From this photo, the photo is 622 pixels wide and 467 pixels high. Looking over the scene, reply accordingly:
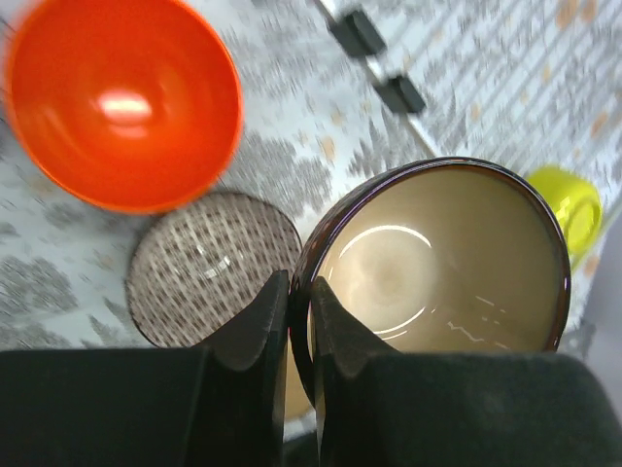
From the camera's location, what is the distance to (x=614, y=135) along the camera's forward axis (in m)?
0.539

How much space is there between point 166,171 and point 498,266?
0.185 m

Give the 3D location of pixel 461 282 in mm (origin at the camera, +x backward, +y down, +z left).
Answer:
(-177, 21, -73)

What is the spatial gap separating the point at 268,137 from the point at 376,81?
9.6 centimetres

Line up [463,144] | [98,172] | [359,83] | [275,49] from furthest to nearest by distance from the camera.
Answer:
[463,144] > [359,83] > [275,49] > [98,172]

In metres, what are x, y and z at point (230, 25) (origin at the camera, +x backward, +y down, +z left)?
(-0.271, -0.151, 0.052)

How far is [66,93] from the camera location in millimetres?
192

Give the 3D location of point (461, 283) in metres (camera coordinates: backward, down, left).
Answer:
(-0.177, 0.022, -0.074)

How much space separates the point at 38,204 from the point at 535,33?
498 millimetres

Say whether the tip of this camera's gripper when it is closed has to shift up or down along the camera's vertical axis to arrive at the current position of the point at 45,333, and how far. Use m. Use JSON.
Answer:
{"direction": "down", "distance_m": 0.053}

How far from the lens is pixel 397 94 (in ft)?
0.837

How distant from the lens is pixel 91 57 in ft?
0.627

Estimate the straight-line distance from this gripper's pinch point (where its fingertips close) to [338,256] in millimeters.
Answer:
30

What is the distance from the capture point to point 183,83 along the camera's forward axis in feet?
0.706

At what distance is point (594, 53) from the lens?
46.2 cm

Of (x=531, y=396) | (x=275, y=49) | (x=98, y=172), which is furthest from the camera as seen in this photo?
(x=275, y=49)

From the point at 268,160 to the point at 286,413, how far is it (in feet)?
0.717

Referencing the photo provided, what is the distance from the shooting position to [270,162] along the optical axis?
31.7cm

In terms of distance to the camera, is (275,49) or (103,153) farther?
(275,49)

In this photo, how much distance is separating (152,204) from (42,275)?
12.2 centimetres

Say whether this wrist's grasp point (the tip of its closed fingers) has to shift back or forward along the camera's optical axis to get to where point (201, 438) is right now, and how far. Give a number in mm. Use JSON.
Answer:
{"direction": "back", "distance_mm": 111}

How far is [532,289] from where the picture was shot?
0.520ft

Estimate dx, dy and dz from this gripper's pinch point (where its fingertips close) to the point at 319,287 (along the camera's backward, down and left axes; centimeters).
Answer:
(2.5, -0.2, -0.7)

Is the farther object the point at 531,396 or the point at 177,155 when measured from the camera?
the point at 177,155

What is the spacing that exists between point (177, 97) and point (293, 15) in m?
0.130

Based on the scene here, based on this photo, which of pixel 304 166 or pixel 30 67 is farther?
pixel 304 166

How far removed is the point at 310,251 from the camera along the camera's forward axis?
132mm
